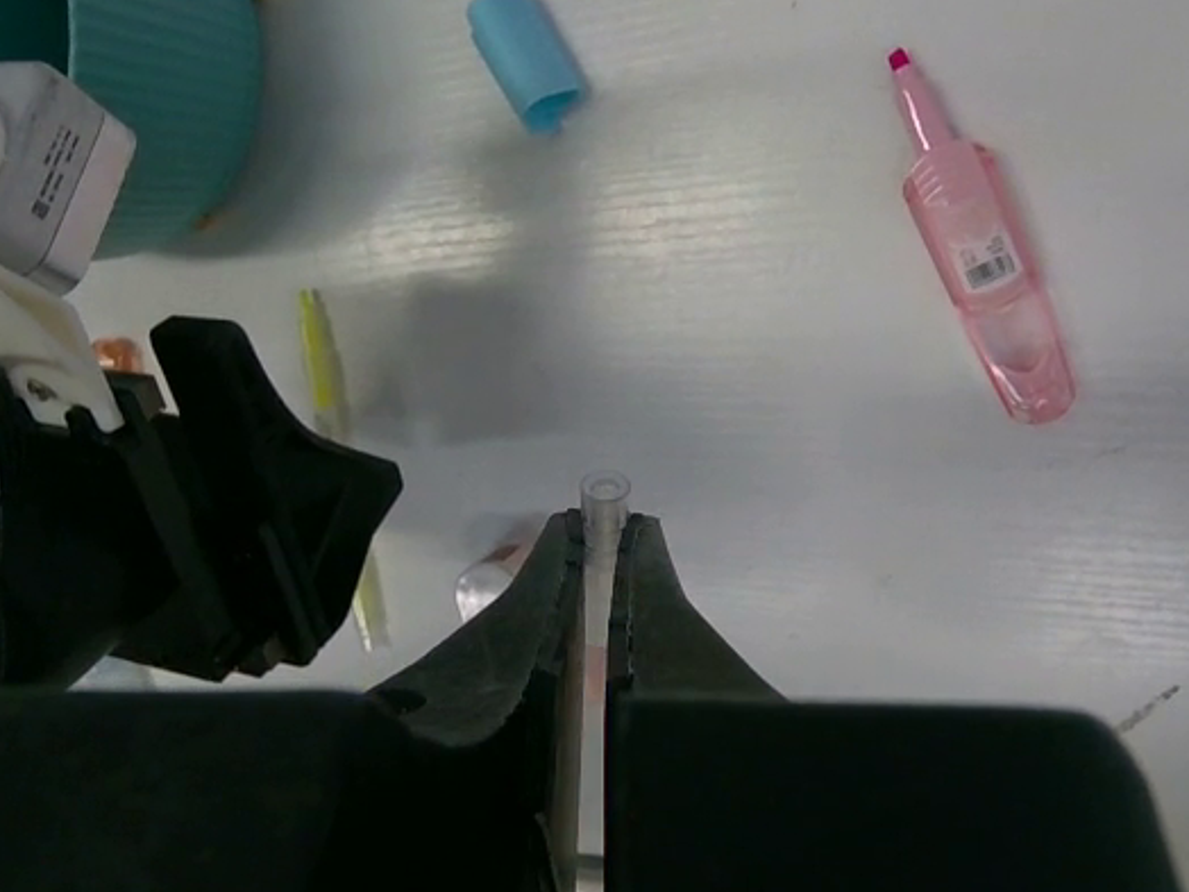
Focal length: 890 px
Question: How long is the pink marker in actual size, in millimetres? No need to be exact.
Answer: About 118 mm.

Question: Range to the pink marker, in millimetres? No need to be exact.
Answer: About 257 mm.

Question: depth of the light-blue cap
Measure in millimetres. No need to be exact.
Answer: About 279 mm.

